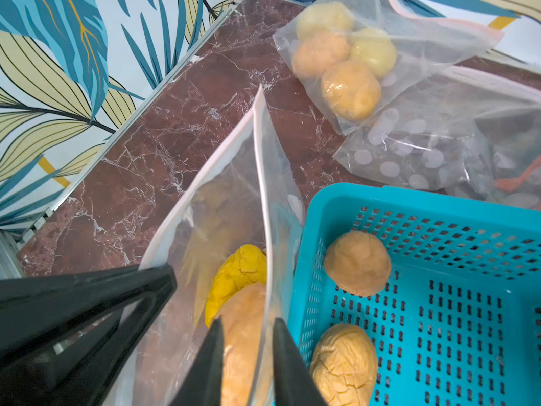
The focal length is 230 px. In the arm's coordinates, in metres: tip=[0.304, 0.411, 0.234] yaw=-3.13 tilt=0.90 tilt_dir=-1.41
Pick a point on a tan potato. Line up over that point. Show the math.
Tan potato: pixel (357, 258)
Spot straight below the gripper: (278, 316)
Error right in the picture ≈ 0.083 m
Error up in the picture ≈ 0.051 m
Picture right, in the arm's axes = (cos(yaw), sin(yaw)) = (cos(-3.13), sin(-3.13)) = (-1.000, -0.012)
Picture up, in the arm's axes = (-sin(yaw), cos(yaw)) = (0.012, -1.000)
Move = error right × picture right + error up × picture up = 0.083 × (-1.000, -0.012) + 0.051 × (0.012, -1.000) = (-0.082, -0.052) m
Goal = tip + move = (0.304, 0.411) + (-0.082, -0.052) = (0.222, 0.359) m
Length of the move = √((-0.082)² + (-0.052)²) = 0.097 m
Already lined up (within 0.02 m)? 0.097 ≥ 0.02, so no
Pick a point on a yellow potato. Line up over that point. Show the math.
Yellow potato: pixel (350, 86)
Spot straight below the gripper: (278, 316)
Error right in the picture ≈ 0.115 m
Error up in the picture ≈ 0.274 m
Picture right, in the arm's axes = (cos(yaw), sin(yaw)) = (cos(-3.13), sin(-3.13)) = (-1.000, -0.012)
Picture up, in the arm's axes = (-sin(yaw), cos(yaw)) = (0.012, -1.000)
Move = error right × picture right + error up × picture up = 0.115 × (-1.000, -0.012) + 0.274 × (0.012, -1.000) = (-0.112, -0.275) m
Goal = tip + move = (0.304, 0.411) + (-0.112, -0.275) = (0.192, 0.136) m
Length of the move = √((-0.112)² + (-0.275)²) = 0.297 m
Already lined up (within 0.02 m)? 0.297 ≥ 0.02, so no
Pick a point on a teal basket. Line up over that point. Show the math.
Teal basket: pixel (469, 323)
Spot straight below the gripper: (278, 316)
Error right in the picture ≈ 0.210 m
Error up in the picture ≈ -0.002 m
Picture right, in the arm's axes = (cos(yaw), sin(yaw)) = (cos(-3.13), sin(-3.13)) = (-1.000, -0.012)
Picture up, in the arm's axes = (-sin(yaw), cos(yaw)) = (0.012, -1.000)
Move = error right × picture right + error up × picture up = 0.210 × (-1.000, -0.012) + (-0.002) × (0.012, -1.000) = (-0.210, -0.001) m
Goal = tip + move = (0.304, 0.411) + (-0.210, -0.001) = (0.094, 0.410) m
Length of the move = √((-0.210)² + (-0.001)²) = 0.210 m
Already lined up (within 0.02 m)? 0.210 ≥ 0.02, so no
